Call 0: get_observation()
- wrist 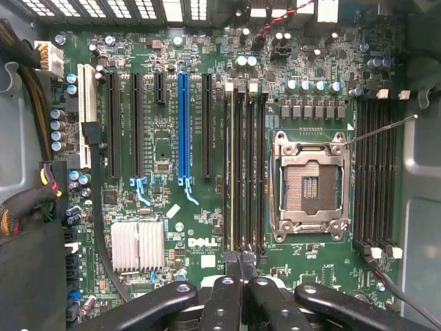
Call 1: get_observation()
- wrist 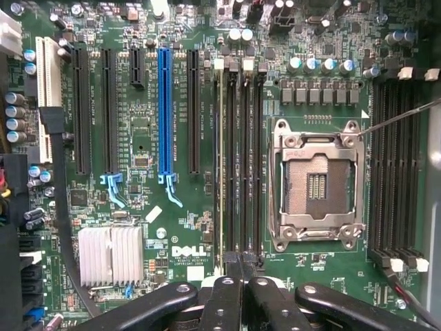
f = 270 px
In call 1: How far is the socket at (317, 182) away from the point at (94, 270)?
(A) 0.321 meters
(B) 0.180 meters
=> (B)
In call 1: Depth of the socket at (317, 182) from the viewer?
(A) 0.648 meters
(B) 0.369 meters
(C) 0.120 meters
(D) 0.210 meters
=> (D)
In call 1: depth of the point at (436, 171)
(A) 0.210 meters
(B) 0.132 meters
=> (A)
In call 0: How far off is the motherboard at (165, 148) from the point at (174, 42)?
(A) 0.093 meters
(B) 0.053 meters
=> (A)
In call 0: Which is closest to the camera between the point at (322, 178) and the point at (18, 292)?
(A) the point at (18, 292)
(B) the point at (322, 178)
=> (A)
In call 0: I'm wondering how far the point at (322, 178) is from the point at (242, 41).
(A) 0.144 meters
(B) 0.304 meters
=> (A)
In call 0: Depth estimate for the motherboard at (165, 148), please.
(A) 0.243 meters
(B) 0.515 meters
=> (A)
